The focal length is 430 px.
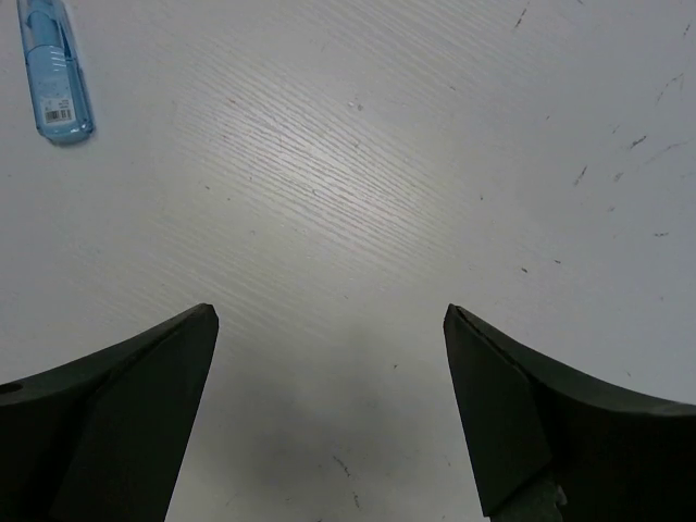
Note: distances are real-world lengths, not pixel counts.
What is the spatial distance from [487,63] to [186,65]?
0.179 m

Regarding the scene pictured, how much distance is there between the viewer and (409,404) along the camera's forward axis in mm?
254

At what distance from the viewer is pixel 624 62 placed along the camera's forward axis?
264 millimetres

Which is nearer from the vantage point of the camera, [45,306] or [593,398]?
[593,398]

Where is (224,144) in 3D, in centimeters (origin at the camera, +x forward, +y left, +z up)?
(24.6, 7.2, 7.2)

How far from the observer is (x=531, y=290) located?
259mm

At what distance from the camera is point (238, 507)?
0.247 m

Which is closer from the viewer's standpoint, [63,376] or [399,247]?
[63,376]

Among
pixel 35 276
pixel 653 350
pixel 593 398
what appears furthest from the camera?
pixel 653 350

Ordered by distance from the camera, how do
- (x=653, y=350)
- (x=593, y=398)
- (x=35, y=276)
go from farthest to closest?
(x=653, y=350)
(x=35, y=276)
(x=593, y=398)

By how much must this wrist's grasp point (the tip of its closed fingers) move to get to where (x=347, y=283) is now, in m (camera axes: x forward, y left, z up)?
(0.102, -0.006, 0.007)

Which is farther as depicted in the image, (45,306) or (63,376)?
(45,306)

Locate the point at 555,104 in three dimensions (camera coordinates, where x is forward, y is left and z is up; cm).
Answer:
(26.0, -12.8, 10.0)

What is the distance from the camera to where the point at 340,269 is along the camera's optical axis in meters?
0.251

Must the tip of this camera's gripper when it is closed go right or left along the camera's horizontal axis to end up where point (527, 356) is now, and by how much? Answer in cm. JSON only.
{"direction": "right", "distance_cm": 4.8}

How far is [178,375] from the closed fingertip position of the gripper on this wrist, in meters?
0.054

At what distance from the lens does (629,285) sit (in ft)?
0.866

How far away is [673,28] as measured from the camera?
266mm

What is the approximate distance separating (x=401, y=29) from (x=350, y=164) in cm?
8.7

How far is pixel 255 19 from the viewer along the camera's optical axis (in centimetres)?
24.7

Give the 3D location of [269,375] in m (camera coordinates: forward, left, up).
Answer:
(0.248, 0.046, -0.063)

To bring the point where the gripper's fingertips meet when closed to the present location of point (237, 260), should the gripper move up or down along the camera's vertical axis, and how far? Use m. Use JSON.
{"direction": "up", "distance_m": 0.021}

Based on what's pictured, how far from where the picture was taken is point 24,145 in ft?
0.782

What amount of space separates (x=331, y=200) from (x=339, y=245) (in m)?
0.027

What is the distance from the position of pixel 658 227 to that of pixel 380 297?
182 millimetres

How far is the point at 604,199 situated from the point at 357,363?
0.602 feet

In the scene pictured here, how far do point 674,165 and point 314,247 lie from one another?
0.233m
